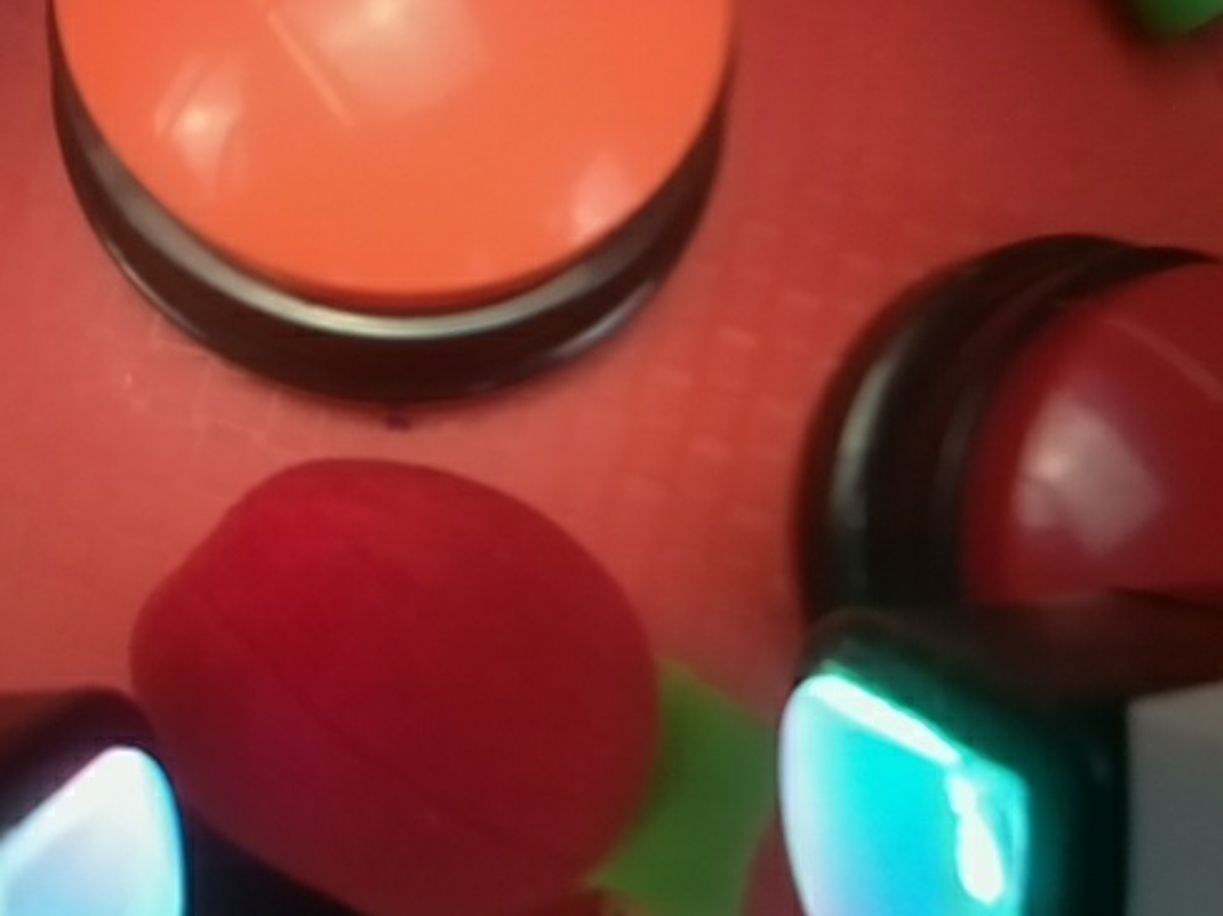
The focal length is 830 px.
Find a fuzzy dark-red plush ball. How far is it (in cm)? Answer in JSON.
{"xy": [390, 685], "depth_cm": 7.2}
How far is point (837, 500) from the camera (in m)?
0.108
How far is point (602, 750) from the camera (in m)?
0.078
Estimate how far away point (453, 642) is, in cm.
7.4
